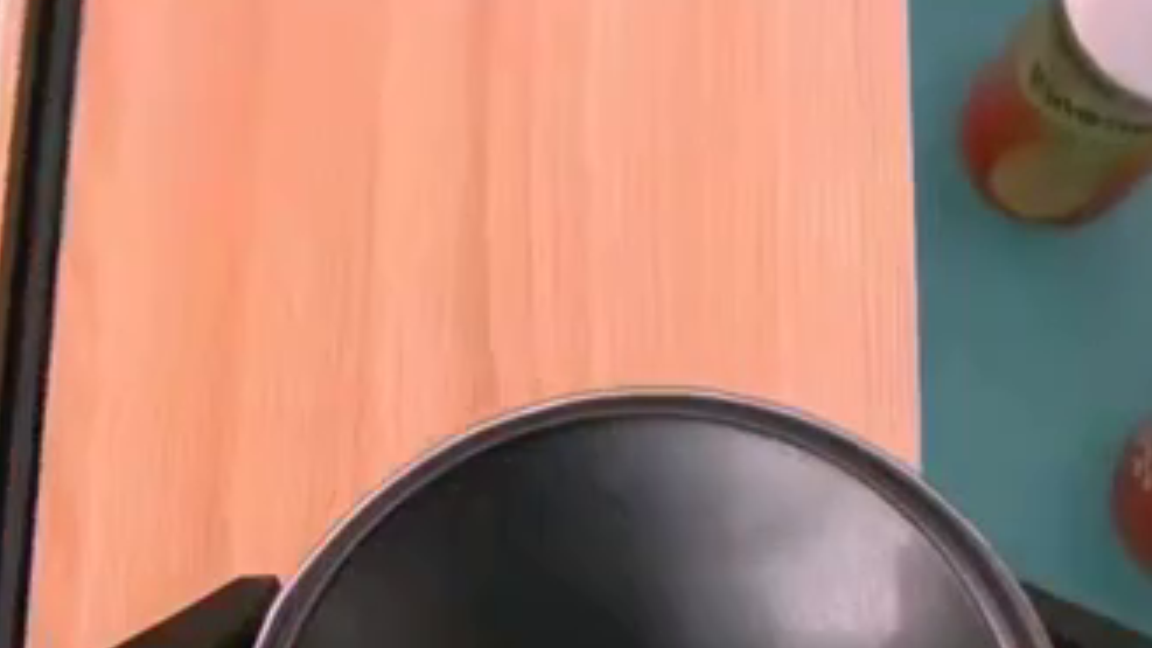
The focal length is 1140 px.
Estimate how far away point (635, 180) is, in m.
0.256
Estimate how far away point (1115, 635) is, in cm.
9.1
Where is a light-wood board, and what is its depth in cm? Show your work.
Location: (488, 141)
Edge pixels: (64, 238), (912, 238)
Size in the image = 912 − 64 = 848 px
Physical size ≈ 19.2 cm
Depth = focal length × physical size / size in the image = 1140 × 19.2 / 848 = 25.8 cm
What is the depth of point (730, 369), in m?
0.248
